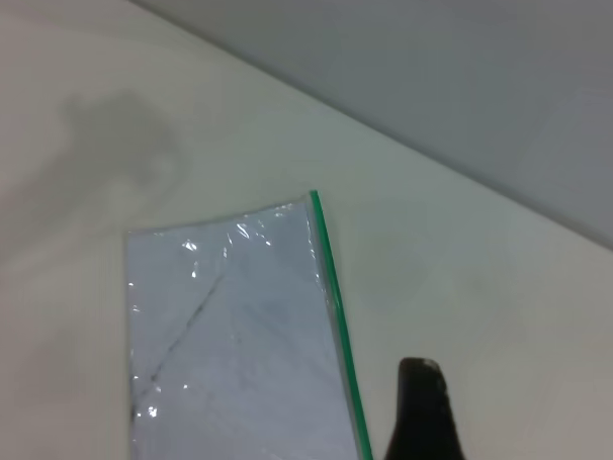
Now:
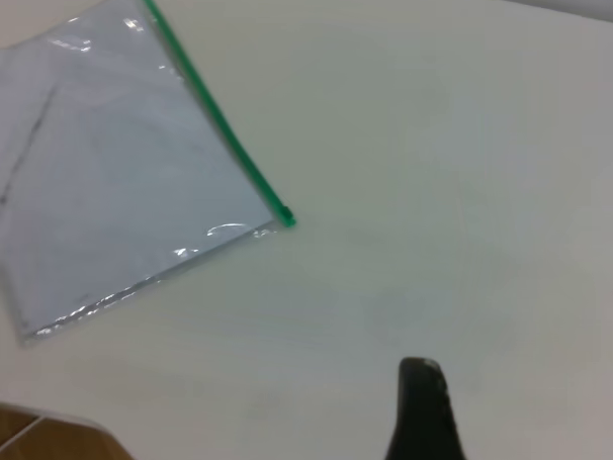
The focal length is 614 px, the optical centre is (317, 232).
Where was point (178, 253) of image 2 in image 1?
out of view
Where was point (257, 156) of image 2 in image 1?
[367, 398]
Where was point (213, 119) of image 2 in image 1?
[341, 347]
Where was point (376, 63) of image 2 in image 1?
[510, 327]
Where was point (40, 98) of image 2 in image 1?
[209, 283]
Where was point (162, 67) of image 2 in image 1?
[314, 277]
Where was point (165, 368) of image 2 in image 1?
out of view
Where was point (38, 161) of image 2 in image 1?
[190, 347]
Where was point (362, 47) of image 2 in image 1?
[502, 304]
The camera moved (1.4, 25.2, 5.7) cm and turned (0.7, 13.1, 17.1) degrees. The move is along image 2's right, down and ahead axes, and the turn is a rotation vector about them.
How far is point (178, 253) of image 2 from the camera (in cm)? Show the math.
In image 1: out of view, so can't triangulate
Depth ~ 52.2 cm
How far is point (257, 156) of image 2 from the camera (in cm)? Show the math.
In image 1: (367, 398)
Lens distortion: small
With the camera's turn undone = (367, 398) rotated by (-0.7, -13.1, -17.1) degrees = (276, 404)
Disparity in y = 404 - 156 = 248 px
Pixels from centre = 404 - 232 = 172 px
Depth = (focal length * move down - pixels from centre * move ahead) / disparity = (614 * 25.2 - 172 * 5.7) / 248 = (15472.8 - 980.4) / 248 = 14492.4 / 248 = 58.4 cm
